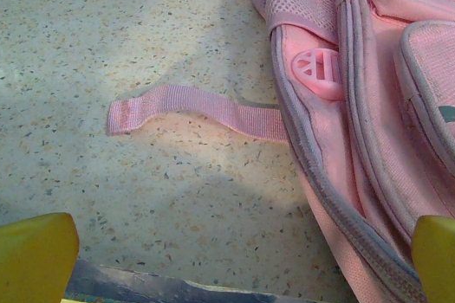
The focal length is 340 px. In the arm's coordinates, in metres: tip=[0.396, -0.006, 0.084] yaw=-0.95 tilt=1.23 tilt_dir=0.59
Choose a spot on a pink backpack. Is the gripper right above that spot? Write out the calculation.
Pink backpack: at (387, 9)
Spot straight below the gripper: (230, 291)
Error right in the picture ≈ 0.093 m
Error up in the picture ≈ 0.158 m
Picture right, in the arm's axes = (cos(yaw), sin(yaw)) = (cos(-0.95), sin(-0.95)) = (0.582, -0.813)
Picture up, in the arm's axes = (-sin(yaw), cos(yaw)) = (0.813, 0.582)
Move = error right × picture right + error up × picture up = 0.093 × (0.582, -0.813) + 0.158 × (0.813, 0.582) = (0.183, 0.016) m
Goal = tip + move = (0.396, -0.006) + (0.183, 0.016) = (0.579, 0.010) m
Length of the move = √(0.183² + 0.016²) = 0.184 m
Lined up (within 0.02 m)? 0.184 ≥ 0.02, so no
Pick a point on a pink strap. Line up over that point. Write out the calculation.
Pink strap: at (129, 114)
Spot straight below the gripper: (230, 291)
Error right in the picture ≈ -0.066 m
Error up in the picture ≈ 0.102 m
Picture right, in the arm's axes = (cos(yaw), sin(yaw)) = (cos(-0.95), sin(-0.95)) = (0.582, -0.813)
Picture up, in the arm's axes = (-sin(yaw), cos(yaw)) = (0.813, 0.582)
Move = error right × picture right + error up × picture up = -0.066 × (0.582, -0.813) + 0.102 × (0.813, 0.582) = (0.045, 0.113) m
Goal = tip + move = (0.396, -0.006) + (0.045, 0.113) = (0.441, 0.107) m
Length of the move = √(0.045² + 0.113²) = 0.122 m
Lined up before the move (within 0.02 m)? 0.122 ≥ 0.02, so no
